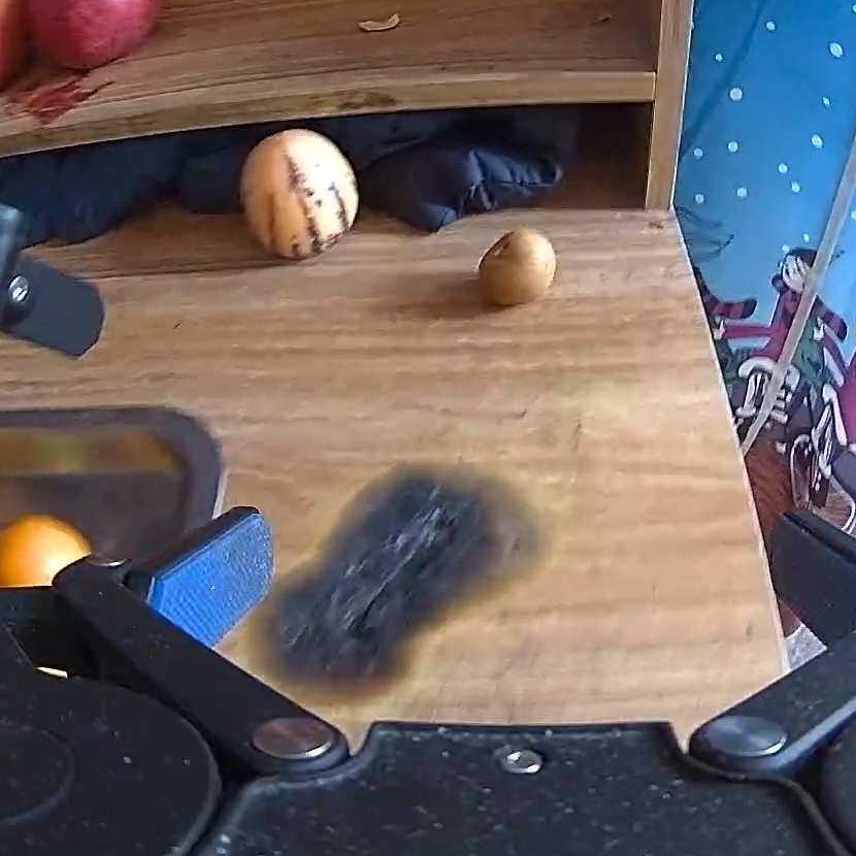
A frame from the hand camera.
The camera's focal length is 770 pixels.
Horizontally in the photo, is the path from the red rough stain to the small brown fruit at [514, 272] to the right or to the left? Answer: right
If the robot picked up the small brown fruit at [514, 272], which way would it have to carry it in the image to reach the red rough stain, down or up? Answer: up
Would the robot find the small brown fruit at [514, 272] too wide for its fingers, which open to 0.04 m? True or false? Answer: False.
